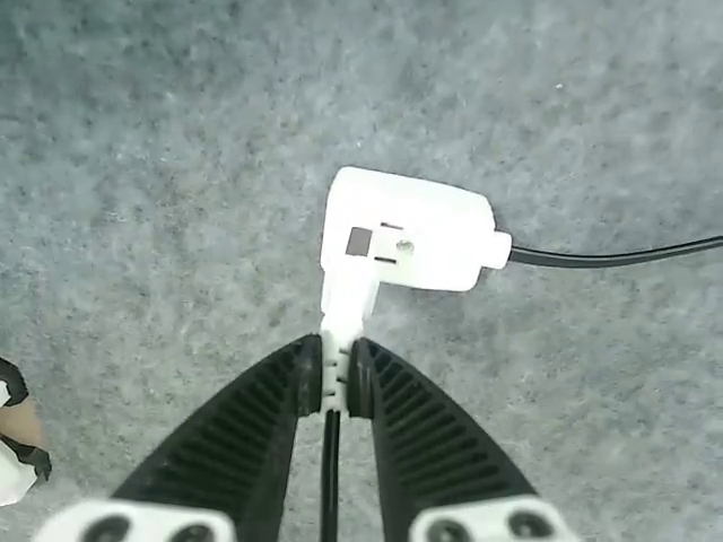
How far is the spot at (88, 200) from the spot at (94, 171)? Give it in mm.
Around 12 millimeters.
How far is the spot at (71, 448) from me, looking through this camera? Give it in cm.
I'd say 24.4 centimeters.
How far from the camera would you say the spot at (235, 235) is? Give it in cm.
It's roughly 17.8 centimeters from the lens.
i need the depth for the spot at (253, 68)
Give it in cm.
Depth: 15.0 centimeters.
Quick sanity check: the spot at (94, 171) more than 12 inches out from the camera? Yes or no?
no
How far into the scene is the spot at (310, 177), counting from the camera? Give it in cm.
About 16.5 centimeters from the camera.
